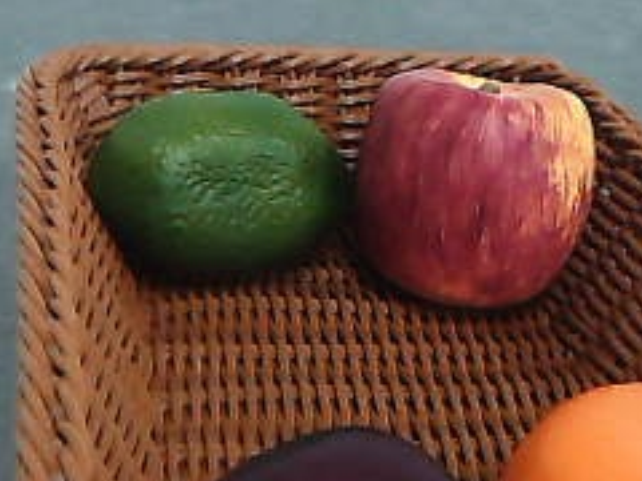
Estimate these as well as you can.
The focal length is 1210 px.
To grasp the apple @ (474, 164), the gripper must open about 2.7 in.
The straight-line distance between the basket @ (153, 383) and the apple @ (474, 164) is 4.3 in.
